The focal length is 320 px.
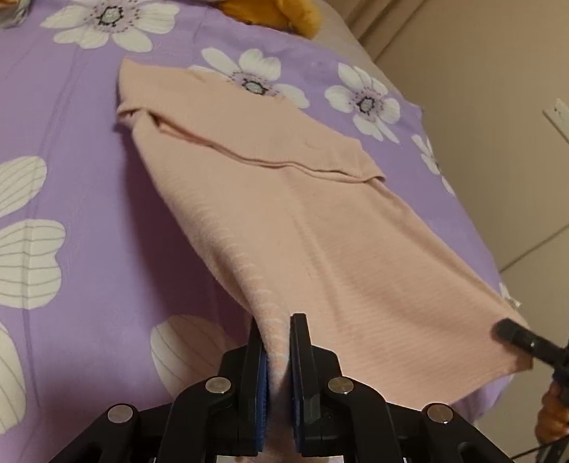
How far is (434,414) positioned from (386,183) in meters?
0.530

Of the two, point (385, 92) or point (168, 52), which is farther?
point (385, 92)

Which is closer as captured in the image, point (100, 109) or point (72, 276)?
point (72, 276)

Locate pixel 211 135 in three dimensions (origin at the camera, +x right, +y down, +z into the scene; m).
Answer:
(-0.080, -0.106, 0.337)

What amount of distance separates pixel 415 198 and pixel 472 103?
83.8 centimetres

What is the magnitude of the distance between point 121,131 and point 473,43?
4.669 ft

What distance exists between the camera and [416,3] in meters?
1.218

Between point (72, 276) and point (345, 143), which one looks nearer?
point (72, 276)

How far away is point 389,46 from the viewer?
4.695ft

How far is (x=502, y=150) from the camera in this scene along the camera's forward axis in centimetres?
95.9

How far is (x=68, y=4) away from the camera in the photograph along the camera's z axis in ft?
1.202

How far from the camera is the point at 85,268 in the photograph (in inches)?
7.90

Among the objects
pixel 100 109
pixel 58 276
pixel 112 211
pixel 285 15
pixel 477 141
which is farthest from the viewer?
pixel 477 141

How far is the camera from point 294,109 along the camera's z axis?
49.6 cm

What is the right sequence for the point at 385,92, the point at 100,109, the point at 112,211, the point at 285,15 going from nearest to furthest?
the point at 112,211 < the point at 100,109 < the point at 285,15 < the point at 385,92

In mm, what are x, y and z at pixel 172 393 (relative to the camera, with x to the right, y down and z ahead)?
(-73, 105, 181)

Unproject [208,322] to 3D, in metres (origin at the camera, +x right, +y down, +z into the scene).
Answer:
(-0.057, 0.068, 0.228)

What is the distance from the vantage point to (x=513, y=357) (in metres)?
0.228

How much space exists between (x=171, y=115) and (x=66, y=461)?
13.36 inches

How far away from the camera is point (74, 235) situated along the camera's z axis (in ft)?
0.685

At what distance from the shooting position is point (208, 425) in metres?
0.063

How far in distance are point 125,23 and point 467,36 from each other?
1347 millimetres

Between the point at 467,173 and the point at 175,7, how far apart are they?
3.665 feet
